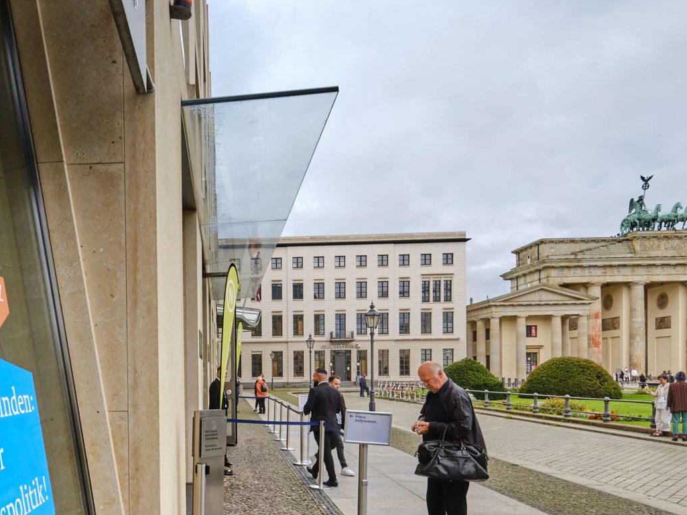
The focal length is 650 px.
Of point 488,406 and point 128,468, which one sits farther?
point 488,406

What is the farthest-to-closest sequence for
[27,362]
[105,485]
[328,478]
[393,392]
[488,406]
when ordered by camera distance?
[393,392], [488,406], [328,478], [105,485], [27,362]

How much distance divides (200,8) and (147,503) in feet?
32.2

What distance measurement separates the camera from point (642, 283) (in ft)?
227

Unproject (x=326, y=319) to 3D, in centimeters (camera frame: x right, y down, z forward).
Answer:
(-236, 707, 7034)

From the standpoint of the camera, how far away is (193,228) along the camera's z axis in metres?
7.96

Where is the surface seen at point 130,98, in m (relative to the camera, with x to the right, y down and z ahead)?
(-1.11, -0.80, 3.30)

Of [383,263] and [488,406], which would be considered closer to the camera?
[488,406]

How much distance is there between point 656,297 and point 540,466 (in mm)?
67794

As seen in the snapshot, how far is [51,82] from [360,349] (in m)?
66.5

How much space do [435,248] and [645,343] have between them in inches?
866

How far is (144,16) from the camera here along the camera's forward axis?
3331 mm

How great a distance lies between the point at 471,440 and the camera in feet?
19.0

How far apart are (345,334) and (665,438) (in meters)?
53.8

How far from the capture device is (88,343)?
10.0 feet

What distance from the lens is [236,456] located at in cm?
1223

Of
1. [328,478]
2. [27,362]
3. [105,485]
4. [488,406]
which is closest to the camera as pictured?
[27,362]

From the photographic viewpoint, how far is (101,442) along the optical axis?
3.04 m

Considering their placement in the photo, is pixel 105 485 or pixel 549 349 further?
pixel 549 349

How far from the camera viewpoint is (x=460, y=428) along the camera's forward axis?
5724mm

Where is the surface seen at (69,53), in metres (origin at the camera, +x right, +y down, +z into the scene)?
(-1.40, -1.01, 3.22)

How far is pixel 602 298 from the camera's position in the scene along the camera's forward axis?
7238 cm

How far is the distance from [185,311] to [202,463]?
3.61 meters
